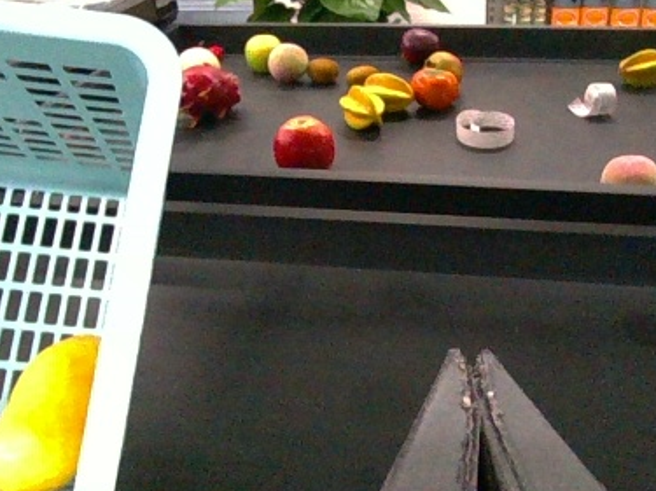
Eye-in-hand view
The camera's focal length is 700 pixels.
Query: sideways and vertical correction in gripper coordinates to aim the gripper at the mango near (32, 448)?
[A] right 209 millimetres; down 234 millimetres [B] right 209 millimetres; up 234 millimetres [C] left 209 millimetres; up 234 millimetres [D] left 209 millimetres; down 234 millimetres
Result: D
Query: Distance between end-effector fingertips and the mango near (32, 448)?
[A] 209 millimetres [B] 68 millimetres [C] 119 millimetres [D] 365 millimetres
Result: D
